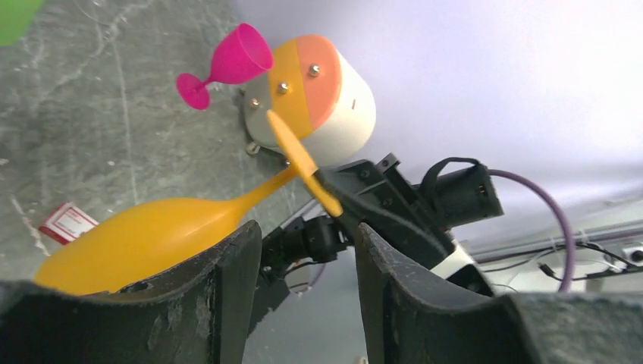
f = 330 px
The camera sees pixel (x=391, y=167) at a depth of 0.28 m.
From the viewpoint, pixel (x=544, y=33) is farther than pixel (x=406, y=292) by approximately 0.58 m.
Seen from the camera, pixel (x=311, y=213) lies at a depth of 0.83 m.
